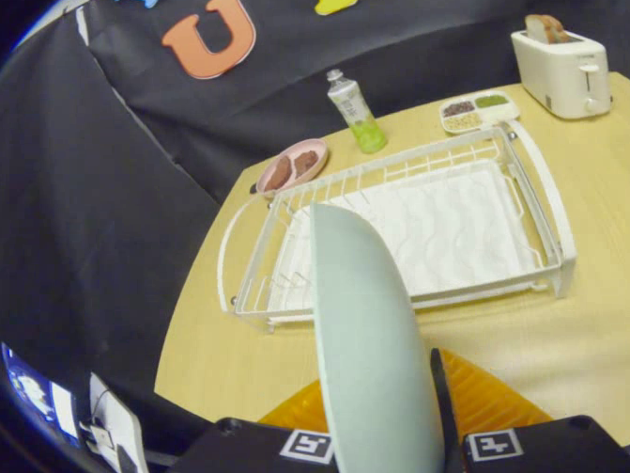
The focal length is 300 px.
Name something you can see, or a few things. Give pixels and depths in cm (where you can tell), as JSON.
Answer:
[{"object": "pink bowl", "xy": [291, 165], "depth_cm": 73.6}, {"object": "green bottle", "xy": [356, 112], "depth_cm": 54.5}, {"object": "pale green plate", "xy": [367, 358]}, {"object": "orange mat", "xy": [489, 400]}, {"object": "divided snack tray", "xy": [478, 110], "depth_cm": 52.1}, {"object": "white toaster", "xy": [565, 70], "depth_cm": 28.4}]

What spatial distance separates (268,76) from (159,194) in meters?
0.532

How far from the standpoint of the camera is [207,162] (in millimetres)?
979

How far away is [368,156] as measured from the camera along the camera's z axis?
0.614m

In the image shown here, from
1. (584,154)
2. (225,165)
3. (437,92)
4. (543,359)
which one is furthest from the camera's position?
(225,165)

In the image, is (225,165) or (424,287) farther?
(225,165)

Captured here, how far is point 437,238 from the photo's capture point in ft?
1.190

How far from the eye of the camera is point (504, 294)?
0.263 meters

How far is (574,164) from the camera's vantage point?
0.313 metres

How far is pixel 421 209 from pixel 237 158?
0.757m

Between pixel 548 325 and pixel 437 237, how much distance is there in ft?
0.627

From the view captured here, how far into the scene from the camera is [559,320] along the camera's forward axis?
0.210 m

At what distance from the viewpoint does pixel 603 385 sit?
0.140 m

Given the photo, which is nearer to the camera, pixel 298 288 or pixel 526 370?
pixel 526 370

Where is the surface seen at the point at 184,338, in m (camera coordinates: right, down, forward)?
(-0.289, 0.230, 0.553)

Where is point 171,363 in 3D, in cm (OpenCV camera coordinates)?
(-32.9, 29.1, 52.7)

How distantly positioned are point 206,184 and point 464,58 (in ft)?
3.008

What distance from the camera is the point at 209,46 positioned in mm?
662
